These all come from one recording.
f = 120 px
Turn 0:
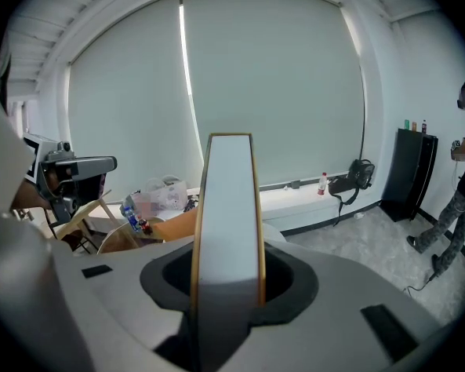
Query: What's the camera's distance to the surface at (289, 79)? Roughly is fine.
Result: about 675 mm
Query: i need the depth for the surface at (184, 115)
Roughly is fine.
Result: about 824 mm
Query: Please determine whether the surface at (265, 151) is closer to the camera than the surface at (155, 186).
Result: yes
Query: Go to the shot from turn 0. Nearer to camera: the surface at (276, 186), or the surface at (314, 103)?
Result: the surface at (314, 103)
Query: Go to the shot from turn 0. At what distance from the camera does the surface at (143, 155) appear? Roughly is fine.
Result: about 941 mm
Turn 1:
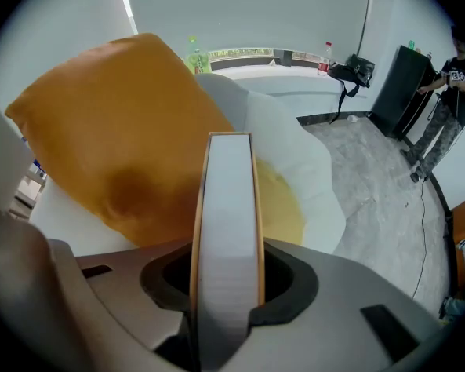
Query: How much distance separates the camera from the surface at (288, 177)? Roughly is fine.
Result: about 360 mm
